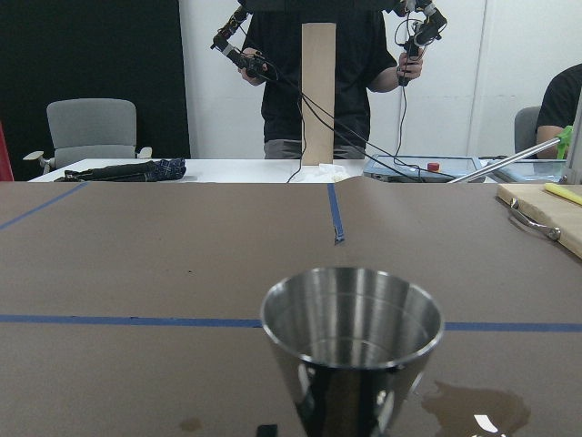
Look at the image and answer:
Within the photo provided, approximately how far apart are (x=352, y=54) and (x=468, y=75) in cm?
123.9

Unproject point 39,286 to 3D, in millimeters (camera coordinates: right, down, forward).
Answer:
(-222, 58, 372)

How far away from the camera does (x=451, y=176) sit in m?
1.01

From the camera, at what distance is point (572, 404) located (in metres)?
0.23

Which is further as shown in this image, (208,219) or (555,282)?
(208,219)

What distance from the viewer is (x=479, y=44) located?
2.35m

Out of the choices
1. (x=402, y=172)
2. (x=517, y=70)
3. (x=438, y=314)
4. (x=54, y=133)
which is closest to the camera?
(x=438, y=314)

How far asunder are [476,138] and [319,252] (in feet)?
7.92

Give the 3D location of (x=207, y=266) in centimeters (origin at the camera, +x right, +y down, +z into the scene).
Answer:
(-8.0, 4.4, 40.6)

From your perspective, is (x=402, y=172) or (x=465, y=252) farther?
(x=402, y=172)

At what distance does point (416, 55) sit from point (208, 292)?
3.620 feet

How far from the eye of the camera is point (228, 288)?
0.36 m

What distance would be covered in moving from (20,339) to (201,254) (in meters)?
0.17

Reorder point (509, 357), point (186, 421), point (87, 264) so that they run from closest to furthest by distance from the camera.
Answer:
point (186, 421) < point (509, 357) < point (87, 264)

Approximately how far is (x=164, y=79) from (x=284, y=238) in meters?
2.13

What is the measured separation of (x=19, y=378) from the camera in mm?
261

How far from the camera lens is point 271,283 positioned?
371 millimetres

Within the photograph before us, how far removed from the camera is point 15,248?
0.45m

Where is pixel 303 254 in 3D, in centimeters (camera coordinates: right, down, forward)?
(1.2, 3.4, 42.9)

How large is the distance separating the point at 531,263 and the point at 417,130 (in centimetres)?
225.6

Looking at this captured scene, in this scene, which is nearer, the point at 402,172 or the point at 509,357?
the point at 509,357

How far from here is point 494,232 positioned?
478 mm

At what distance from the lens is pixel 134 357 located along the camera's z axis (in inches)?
10.99
